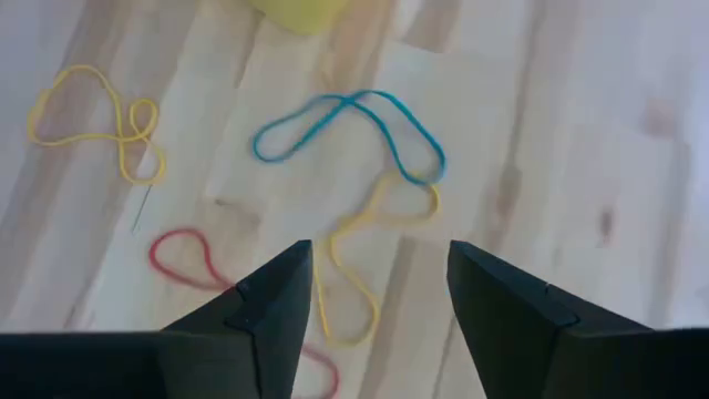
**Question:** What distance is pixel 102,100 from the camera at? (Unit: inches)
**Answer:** 9.5 inches

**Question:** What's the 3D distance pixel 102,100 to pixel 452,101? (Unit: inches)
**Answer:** 9.4 inches

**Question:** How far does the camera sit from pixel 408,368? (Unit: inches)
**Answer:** 8.7 inches

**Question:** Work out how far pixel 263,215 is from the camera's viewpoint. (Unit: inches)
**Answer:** 9.2 inches

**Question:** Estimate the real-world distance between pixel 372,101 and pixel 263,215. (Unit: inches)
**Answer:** 4.2 inches

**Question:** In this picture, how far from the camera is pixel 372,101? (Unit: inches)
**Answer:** 9.6 inches

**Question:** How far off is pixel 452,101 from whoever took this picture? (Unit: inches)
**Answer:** 9.6 inches

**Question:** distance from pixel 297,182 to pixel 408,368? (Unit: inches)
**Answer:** 5.4 inches

